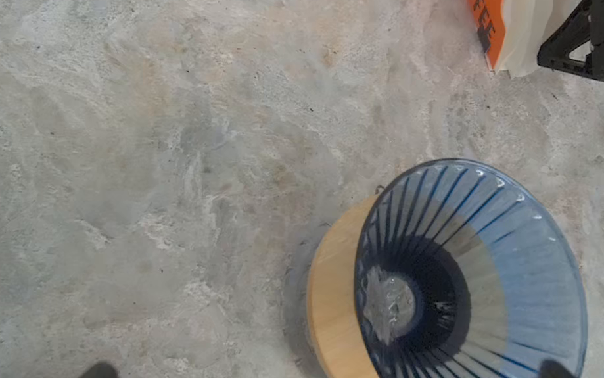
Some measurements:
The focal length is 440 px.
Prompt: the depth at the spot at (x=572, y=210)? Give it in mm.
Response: Depth: 379 millimetres.

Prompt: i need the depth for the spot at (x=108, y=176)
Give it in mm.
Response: Depth: 310 millimetres.

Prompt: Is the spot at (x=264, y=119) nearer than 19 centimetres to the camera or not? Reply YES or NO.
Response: NO

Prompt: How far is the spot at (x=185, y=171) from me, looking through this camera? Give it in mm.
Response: I'd say 322 millimetres.

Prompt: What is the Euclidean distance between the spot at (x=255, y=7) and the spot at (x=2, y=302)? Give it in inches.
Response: It's about 10.3 inches.

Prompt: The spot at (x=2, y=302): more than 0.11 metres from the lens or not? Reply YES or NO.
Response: YES

